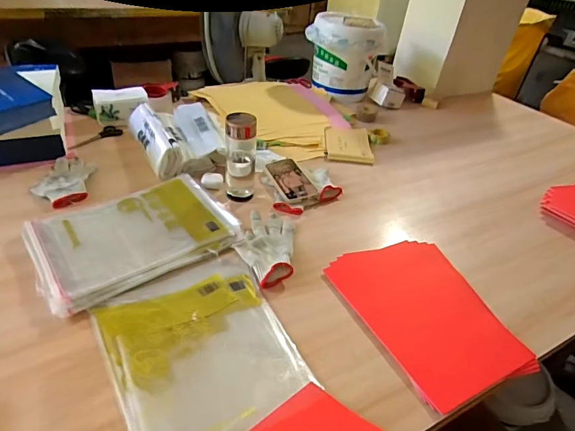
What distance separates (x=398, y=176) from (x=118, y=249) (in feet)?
2.345

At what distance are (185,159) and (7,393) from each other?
56.6 cm

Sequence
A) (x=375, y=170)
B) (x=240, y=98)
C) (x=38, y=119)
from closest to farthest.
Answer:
(x=38, y=119), (x=375, y=170), (x=240, y=98)

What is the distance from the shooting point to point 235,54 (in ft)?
4.775

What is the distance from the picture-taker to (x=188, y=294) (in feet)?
2.048

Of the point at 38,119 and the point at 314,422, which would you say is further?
the point at 38,119

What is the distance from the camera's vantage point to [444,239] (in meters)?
0.869

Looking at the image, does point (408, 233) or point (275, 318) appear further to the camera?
point (408, 233)

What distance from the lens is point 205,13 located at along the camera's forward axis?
50.53 inches

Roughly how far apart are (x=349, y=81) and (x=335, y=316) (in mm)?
972

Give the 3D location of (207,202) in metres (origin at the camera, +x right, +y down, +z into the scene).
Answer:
(-0.169, -0.027, 0.810)

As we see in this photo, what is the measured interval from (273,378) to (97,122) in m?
0.887

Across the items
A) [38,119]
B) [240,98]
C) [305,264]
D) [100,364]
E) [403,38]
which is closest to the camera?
[100,364]

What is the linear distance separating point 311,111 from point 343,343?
32.97 inches

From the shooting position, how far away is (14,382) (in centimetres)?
49.8

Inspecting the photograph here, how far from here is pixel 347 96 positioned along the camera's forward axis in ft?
4.450

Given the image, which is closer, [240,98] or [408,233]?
[408,233]

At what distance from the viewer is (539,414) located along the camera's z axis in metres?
1.115

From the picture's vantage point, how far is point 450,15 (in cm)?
142.0

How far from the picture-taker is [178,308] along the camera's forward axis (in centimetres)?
59.5

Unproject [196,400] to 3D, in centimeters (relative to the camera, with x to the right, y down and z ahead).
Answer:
(-12.0, 24.4, 50.6)

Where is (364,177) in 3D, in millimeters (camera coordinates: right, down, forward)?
(198, -98, 992)

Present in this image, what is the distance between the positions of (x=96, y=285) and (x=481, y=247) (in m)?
0.764
